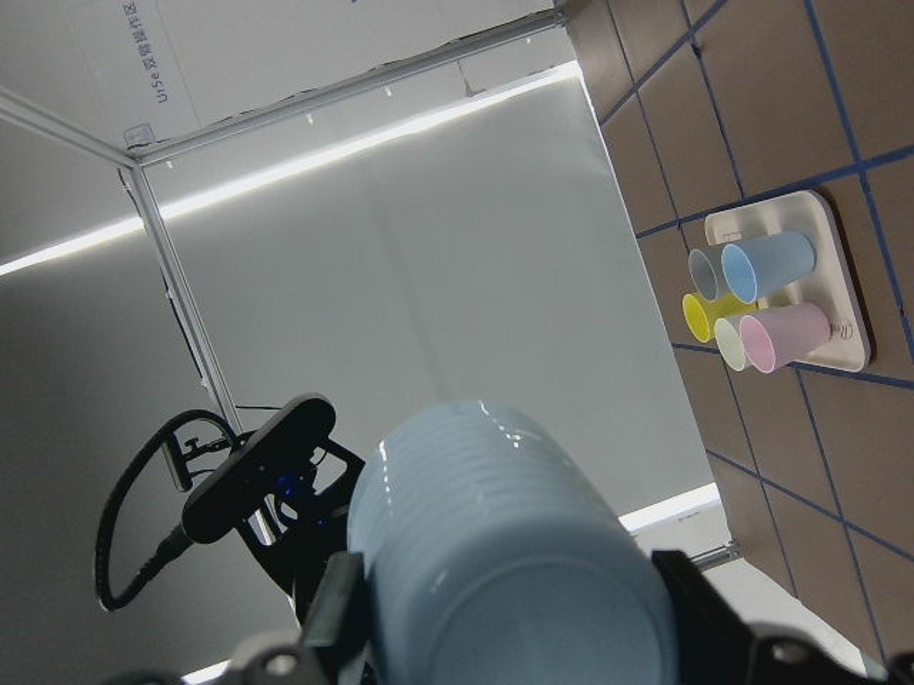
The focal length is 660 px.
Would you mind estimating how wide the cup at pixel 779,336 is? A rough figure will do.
approx. 7 centimeters
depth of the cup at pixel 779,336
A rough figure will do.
approx. 80 centimeters
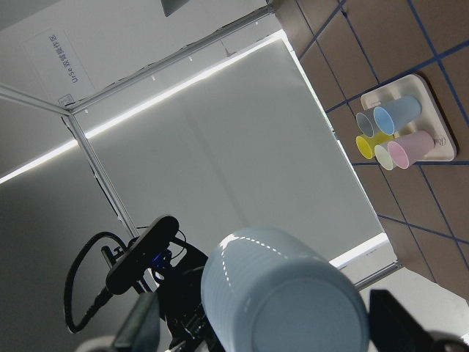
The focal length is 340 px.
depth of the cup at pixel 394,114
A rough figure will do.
approx. 79 centimeters
